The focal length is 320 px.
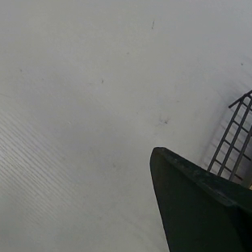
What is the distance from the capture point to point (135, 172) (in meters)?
0.376

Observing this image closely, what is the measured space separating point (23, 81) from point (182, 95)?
0.205 metres

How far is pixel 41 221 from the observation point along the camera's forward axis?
0.318 m

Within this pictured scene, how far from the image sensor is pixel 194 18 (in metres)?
0.462

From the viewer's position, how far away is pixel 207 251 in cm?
9.7

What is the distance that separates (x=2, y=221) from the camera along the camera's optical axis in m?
0.301

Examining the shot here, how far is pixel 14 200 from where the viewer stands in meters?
0.310

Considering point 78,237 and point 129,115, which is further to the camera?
point 129,115

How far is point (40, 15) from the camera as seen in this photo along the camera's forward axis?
0.362m

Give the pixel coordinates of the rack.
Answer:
(250,120)

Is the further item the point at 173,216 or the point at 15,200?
the point at 15,200

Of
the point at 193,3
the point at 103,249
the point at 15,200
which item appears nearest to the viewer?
the point at 15,200

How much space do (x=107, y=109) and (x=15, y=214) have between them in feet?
0.516

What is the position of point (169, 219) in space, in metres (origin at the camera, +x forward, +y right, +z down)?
(0.130, 0.016, 0.037)

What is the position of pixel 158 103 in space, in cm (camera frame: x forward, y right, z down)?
(40.8, 3.9, -2.8)

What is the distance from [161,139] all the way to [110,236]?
0.428 ft

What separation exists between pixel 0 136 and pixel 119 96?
14.8 cm

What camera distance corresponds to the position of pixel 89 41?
38.3cm
